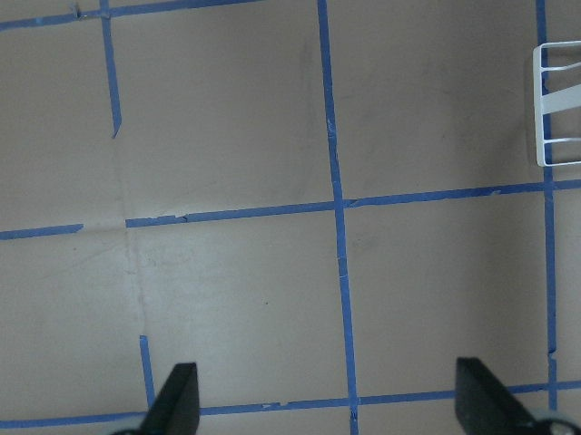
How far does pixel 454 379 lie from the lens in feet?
1.661

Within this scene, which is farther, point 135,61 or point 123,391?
point 123,391

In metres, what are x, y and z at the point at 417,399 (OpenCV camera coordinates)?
(0.151, 0.220, 0.510)

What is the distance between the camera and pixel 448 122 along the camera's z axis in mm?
476

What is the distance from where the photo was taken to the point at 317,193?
488 millimetres

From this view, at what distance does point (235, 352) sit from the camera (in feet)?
1.678

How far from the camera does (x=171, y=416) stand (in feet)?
0.375

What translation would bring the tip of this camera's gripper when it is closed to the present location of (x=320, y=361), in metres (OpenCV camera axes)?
(0.022, 0.116, 0.349)

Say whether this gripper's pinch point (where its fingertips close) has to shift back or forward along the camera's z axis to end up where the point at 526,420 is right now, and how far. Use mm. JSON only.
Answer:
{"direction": "back", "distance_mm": 51}

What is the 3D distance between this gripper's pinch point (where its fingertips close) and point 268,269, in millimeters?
342

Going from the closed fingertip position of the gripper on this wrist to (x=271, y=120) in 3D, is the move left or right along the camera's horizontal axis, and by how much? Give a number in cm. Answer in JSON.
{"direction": "left", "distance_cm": 3.5}

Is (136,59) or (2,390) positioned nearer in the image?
(136,59)

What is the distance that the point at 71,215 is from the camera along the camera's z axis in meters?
0.500

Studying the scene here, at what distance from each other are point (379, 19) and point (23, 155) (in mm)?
438

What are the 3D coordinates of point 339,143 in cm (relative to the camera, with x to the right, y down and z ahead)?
(5.4, -8.5, 48.2)

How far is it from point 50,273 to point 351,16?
18.19 inches

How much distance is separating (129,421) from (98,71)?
42.5 centimetres

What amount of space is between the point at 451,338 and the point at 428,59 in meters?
0.324

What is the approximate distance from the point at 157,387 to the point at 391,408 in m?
0.287

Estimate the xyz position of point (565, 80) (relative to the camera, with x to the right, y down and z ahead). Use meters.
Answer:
(0.303, -0.153, 0.466)

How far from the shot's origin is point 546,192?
48.0 centimetres

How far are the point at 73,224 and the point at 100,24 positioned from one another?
233 millimetres

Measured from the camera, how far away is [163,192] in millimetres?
494

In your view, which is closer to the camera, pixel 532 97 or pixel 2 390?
pixel 532 97

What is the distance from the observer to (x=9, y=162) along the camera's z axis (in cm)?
49.5
